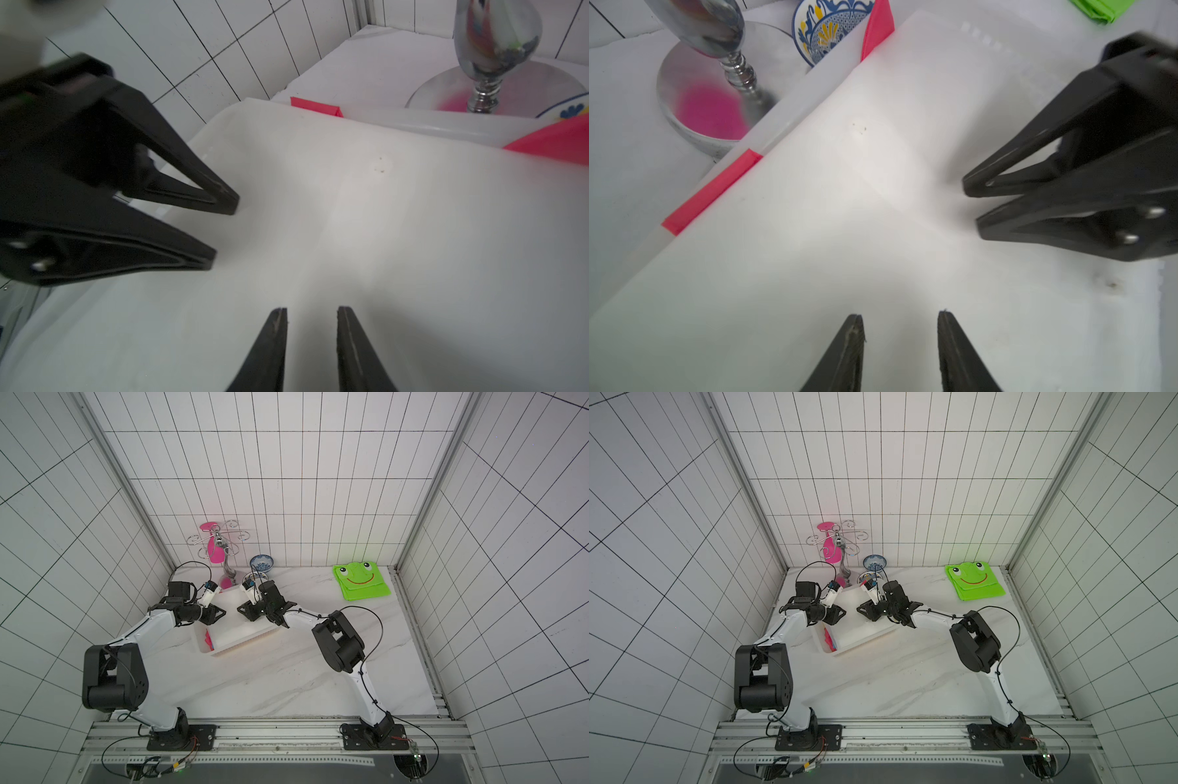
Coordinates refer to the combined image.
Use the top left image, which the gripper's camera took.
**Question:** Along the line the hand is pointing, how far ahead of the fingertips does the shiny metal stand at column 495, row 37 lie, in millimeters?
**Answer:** Counting only the direction the gripper points, the shiny metal stand at column 495, row 37 is ahead of the jaw tips by 134 mm.

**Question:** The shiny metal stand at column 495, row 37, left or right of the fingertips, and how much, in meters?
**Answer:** The side offset from the fingertips to the shiny metal stand at column 495, row 37 works out to 0.133 m to the right.

